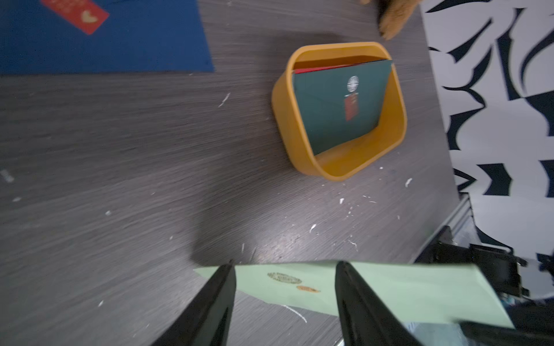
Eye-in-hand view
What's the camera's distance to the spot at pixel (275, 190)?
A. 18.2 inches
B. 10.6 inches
B. 10.6 inches
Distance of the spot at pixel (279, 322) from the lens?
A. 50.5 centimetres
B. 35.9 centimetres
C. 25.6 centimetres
C. 25.6 centimetres
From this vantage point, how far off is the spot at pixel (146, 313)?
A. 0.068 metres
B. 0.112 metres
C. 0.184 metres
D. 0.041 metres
C. 0.184 metres
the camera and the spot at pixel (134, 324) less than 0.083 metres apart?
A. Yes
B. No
B. No
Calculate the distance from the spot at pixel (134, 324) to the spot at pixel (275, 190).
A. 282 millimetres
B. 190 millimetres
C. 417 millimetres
B. 190 millimetres
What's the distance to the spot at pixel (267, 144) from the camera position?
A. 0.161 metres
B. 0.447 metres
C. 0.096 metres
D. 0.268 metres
D. 0.268 metres
